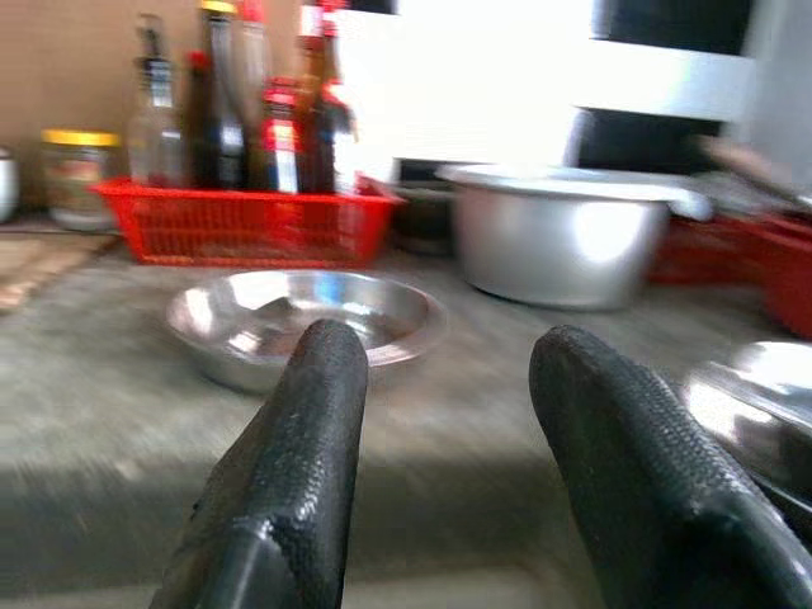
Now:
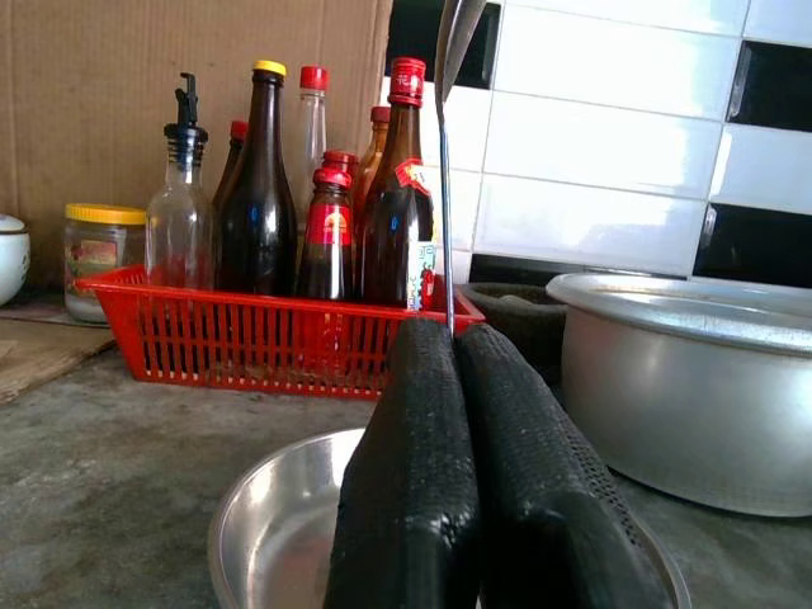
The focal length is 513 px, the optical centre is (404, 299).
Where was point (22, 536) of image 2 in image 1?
[110, 332]
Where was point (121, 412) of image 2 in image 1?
[139, 281]
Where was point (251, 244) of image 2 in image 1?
[215, 152]
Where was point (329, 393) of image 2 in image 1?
[288, 264]
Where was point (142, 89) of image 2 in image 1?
[92, 22]
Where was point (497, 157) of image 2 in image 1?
[409, 75]
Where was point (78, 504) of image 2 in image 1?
[135, 320]
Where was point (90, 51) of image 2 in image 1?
out of view
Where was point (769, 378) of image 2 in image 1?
[564, 215]
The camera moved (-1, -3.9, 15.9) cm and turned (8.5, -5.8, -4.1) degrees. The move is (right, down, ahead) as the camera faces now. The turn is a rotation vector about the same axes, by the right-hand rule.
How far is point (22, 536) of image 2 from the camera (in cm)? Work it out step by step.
Same point in image 1: (110, 332)
Lens distortion: small
Without the rotation = (110, 332) rotated by (-8.5, 5.8, 4.1) degrees = (167, 387)
Shift in y = 387 - 536 = -149 px
Pixels from centre = 387 - 299 = 88 px
Depth = (focal length * move down - pixels from centre * move ahead) / shift = (513 * (-3.9) - 88 * 15.9) / (-149) = (-2000.7 - 1399.2) / (-149) = -3399.9 / (-149) = 22.8 cm
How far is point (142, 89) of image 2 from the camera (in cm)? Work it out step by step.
Same point in image 1: (92, 22)
Lens distortion: small
Without the rotation = (92, 22) rotated by (-8.5, 5.8, 4.1) degrees = (192, 108)
Shift in x = 192 - 142 = 50 px
Pixels from centre = 192 - 404 = -212 px
Depth = (focal length * move right - pixels from centre * move ahead) / shift = (513 * (-1) - (-212) * 15.9) / 50 = (-513 - (-3370.8)) / 50 = 2857.8 / 50 = 57.2 cm
